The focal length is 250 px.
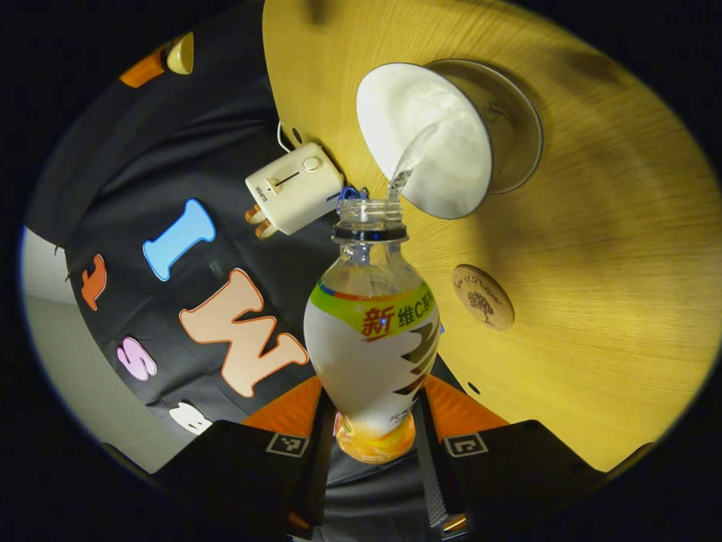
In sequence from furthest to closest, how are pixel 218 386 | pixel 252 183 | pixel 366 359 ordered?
pixel 218 386, pixel 252 183, pixel 366 359

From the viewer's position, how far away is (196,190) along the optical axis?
621 millimetres

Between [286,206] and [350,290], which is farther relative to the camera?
[286,206]

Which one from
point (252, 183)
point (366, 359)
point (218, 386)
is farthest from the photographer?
point (218, 386)

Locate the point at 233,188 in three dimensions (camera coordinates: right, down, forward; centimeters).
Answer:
(-39.9, -28.9, 63.3)

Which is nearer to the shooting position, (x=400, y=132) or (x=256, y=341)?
(x=400, y=132)

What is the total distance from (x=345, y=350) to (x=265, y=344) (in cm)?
67.3

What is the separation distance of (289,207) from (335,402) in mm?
388

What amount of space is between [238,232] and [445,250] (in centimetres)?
62.4

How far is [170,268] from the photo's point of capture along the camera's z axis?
639 millimetres

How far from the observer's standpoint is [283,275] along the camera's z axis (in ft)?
2.251

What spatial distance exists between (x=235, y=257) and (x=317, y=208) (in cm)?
37.5

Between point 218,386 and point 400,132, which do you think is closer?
point 400,132

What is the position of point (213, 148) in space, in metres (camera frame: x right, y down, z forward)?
(-0.528, -0.488, 0.628)

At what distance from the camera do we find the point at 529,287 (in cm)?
16.7

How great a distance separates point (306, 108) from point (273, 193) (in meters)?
0.200

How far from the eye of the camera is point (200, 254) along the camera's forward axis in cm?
64.9

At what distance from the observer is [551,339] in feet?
0.556

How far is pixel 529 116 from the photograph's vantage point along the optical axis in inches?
2.43

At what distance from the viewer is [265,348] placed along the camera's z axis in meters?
0.653

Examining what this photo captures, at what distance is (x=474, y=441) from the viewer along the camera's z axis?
0.059 m

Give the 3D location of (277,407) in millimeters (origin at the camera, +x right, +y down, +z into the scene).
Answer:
(-41, 74, 94)

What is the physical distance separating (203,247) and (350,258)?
0.752 meters
